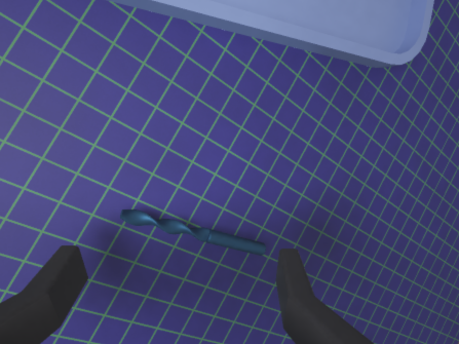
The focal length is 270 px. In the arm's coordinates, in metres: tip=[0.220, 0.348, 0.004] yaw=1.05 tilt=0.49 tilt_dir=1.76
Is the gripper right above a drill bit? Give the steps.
Drill bit: pixel (196, 231)
Going straight down, the gripper lands at: (168, 232)
Gap right in the picture: about 0.017 m
Gap up in the picture: about 0.001 m
Picture right, in the arm's axes = (cos(yaw), sin(yaw)) = (cos(1.05), sin(1.05)) = (0.498, 0.867)
Picture up, in the arm's axes = (-sin(yaw), cos(yaw)) = (-0.867, 0.498)
Move = gap right * picture right + gap up * picture up = 0.017 * (0.498, 0.867) + 0.001 * (-0.867, 0.498) = (0.008, 0.015) m
Target = tip + move = (0.220, 0.348) + (0.008, 0.015) = (0.228, 0.363) m
Length of the move = sqrt(0.008^2 + 0.015^2) = 0.017 m
Lined up (within 0.02 m)? 0.017 < 0.02, so yes
